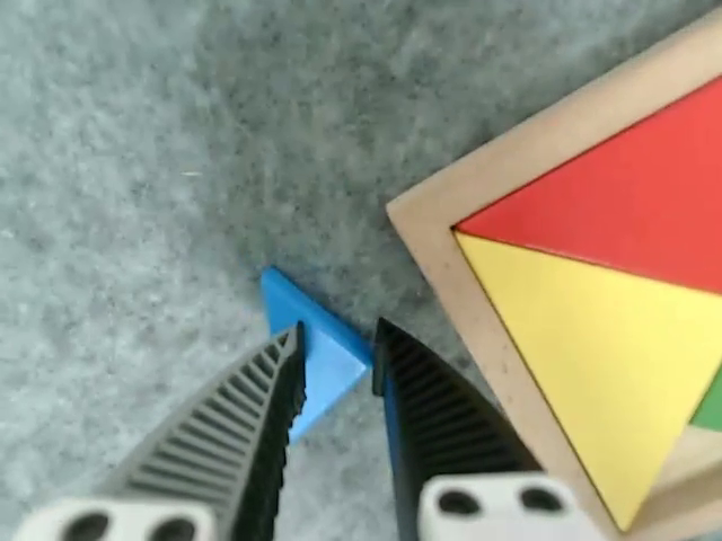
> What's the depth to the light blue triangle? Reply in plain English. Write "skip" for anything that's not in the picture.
From the lens, the light blue triangle is about 113 mm away.
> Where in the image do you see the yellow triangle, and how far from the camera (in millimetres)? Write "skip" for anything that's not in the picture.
(574, 361), 110 mm
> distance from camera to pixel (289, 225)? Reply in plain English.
From the lens, pixel (289, 225) is about 109 mm away.
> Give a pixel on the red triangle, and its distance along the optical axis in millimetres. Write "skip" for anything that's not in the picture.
(609, 191), 96 mm
